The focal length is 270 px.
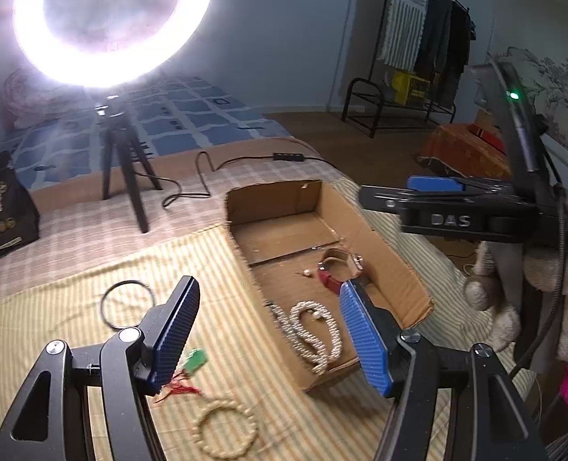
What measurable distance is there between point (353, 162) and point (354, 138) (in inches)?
15.08

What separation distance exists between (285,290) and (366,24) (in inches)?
91.45

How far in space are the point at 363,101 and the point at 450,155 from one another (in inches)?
42.58

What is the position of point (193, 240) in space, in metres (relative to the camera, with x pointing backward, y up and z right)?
(-0.362, -0.015, -0.125)

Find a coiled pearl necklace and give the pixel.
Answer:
[312, 337]

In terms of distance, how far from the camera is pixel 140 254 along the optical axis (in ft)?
1.041

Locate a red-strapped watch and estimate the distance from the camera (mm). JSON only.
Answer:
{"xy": [339, 272], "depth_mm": 355}

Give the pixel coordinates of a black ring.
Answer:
(127,299)

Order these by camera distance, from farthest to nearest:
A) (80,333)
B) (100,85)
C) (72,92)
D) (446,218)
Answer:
1. (72,92)
2. (100,85)
3. (80,333)
4. (446,218)

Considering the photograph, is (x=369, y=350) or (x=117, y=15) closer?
(x=369, y=350)

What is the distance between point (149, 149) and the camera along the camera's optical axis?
1.892 feet

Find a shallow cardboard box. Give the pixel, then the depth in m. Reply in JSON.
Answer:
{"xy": [407, 283], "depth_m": 0.300}

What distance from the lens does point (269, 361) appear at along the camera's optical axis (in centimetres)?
25.4

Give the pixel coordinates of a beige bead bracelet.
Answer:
(227, 429)

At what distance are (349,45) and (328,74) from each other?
1.059ft

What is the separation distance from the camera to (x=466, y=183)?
0.193 m

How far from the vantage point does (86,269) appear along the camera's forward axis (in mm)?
287

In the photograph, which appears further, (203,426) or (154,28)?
(154,28)

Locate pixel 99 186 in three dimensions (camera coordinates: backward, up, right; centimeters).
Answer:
(-41.9, 7.9, -34.7)

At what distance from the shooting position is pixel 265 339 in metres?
0.273

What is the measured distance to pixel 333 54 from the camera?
175.7 centimetres

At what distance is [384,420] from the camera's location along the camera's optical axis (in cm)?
21.4
